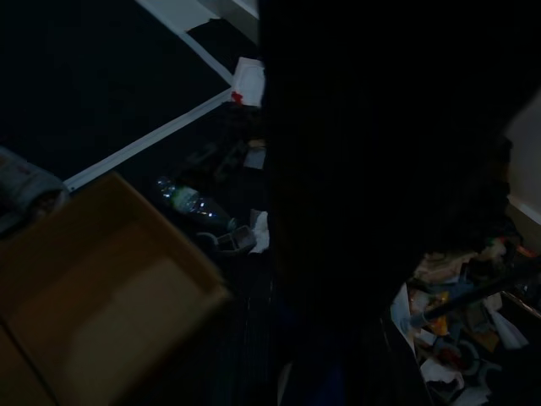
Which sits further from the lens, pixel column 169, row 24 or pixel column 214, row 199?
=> pixel column 169, row 24
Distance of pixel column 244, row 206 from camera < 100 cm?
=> yes
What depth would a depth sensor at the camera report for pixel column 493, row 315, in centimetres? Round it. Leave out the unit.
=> 70
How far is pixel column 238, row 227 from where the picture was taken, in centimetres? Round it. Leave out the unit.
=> 72
